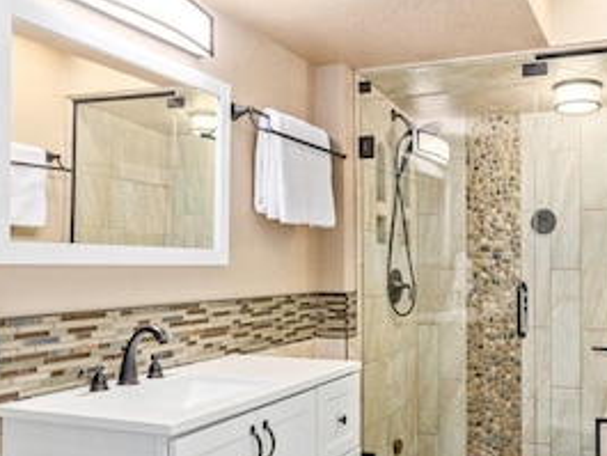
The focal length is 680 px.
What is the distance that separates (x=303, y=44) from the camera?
2.98m

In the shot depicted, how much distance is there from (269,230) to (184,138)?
62 cm

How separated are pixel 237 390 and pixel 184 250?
1.87ft

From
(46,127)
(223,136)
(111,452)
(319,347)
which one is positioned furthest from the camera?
(319,347)

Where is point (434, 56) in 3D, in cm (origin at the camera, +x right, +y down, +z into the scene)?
(60, -77, 308)

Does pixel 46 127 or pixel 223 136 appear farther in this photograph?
pixel 223 136

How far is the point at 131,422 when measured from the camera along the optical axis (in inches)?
61.5

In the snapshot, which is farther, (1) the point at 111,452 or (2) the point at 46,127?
(2) the point at 46,127

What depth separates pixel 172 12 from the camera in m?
2.31

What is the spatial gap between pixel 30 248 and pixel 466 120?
2.27 metres

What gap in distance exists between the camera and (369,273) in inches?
132

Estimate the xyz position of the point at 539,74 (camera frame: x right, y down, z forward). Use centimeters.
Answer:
(108, -69, 303)

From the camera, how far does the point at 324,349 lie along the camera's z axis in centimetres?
320

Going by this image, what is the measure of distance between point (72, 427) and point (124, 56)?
1099 mm

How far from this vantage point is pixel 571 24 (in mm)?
2822

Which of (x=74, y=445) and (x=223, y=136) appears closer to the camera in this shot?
(x=74, y=445)

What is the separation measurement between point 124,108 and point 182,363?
0.84 metres

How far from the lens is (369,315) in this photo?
3.32 m

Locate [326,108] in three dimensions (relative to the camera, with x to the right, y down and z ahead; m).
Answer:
(0.12, -0.55, 3.25)

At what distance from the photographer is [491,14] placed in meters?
2.56

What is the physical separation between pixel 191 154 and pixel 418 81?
1351 mm

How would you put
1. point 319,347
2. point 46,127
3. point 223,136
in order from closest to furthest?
point 46,127
point 223,136
point 319,347

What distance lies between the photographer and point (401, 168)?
347cm
